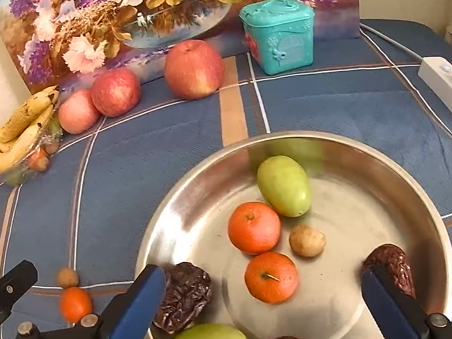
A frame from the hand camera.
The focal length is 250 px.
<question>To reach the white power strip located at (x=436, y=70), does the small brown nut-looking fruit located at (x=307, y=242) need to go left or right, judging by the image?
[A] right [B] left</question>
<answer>[A] right</answer>
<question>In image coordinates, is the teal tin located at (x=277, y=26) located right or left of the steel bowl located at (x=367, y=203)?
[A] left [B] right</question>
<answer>[A] left</answer>
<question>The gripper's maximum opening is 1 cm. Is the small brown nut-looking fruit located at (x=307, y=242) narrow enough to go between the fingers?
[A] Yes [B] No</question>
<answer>[B] No</answer>
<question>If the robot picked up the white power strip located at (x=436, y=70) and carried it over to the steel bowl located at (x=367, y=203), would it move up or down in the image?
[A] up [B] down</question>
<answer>[B] down</answer>
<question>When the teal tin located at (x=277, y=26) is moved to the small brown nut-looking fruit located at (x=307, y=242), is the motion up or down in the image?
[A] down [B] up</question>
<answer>[A] down</answer>
